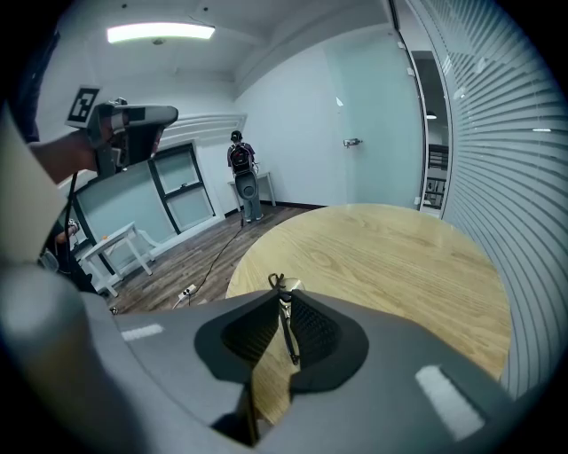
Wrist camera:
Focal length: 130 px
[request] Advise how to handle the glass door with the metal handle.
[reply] Hold it by the metal handle and swing it slowly so the glass doesn't knock against anything.
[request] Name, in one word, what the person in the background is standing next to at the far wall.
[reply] Table
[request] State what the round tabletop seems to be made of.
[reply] It seems to be made of light-coloured wood or a wood-look laminate.
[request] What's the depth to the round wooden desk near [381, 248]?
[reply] about 0.25 metres
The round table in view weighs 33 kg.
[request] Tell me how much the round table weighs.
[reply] The round table weighs 33 kg.
